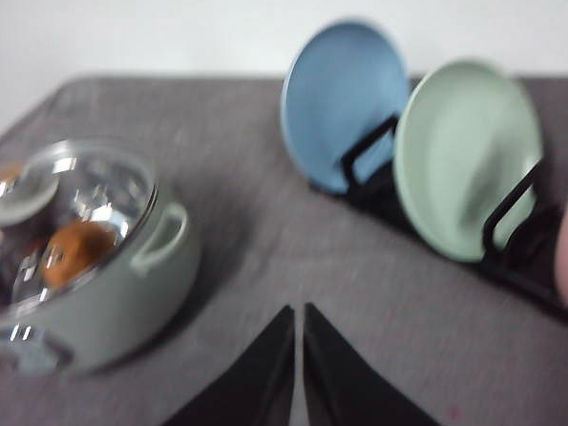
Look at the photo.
Does the rack @ (x=518, y=245) sit beyond the 210 millimeters mark from the camera? Yes.
What's the range from the camera to the green plate @ (x=466, y=155), in millimeters? Answer in a sentence. That's 444 millimeters.
Which is at a greater distance from the camera, the point at (x=143, y=419) or the counter @ (x=270, y=255)? Answer in a sentence. The counter @ (x=270, y=255) is further away.
Between the point at (x=120, y=53) and the point at (x=314, y=265), which is nearer the lens? Answer in a sentence. It's the point at (x=314, y=265).
If you stretched a string from the rack @ (x=518, y=245) straight to the green plate @ (x=466, y=155), how long would it be, in millimeters? Tell me briefly. Roughly 106 millimeters.
What distance separates the point at (x=232, y=171) from the camera, in millimeters? Answer in a sentence. The camera is 654 millimeters from the point at (x=232, y=171).
distance from camera to the point at (x=37, y=67), in millimeters? Answer in a sentence. It's roughly 1034 millimeters from the lens.
Can you tell how far the point at (x=370, y=295) is from the camera, in millimeters? Tell me briefly. Roughly 456 millimeters.
